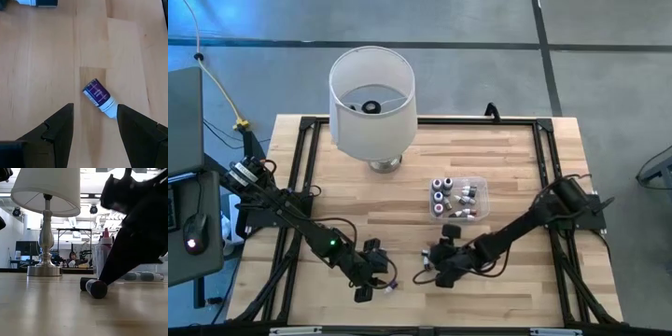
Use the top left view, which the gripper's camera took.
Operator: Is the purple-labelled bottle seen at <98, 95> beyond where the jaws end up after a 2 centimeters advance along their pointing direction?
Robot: Yep.
